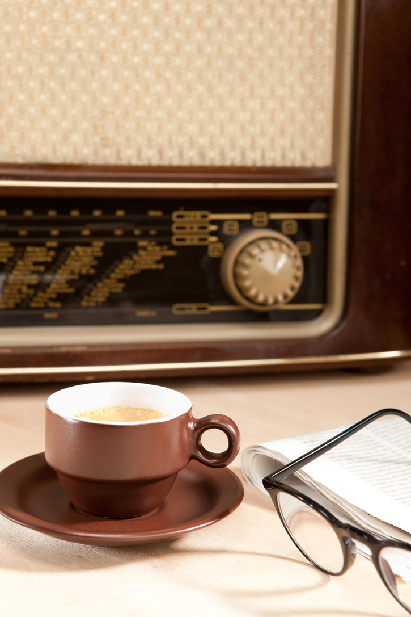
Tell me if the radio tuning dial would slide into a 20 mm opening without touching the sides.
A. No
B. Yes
A
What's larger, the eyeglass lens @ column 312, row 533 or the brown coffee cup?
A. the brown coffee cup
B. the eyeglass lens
A
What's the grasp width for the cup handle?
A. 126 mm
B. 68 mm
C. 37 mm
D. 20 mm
D
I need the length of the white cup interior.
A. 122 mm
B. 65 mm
B
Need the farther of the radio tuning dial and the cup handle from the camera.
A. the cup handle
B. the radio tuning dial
B
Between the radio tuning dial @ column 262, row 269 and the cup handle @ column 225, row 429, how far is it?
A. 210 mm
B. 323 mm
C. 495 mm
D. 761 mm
A
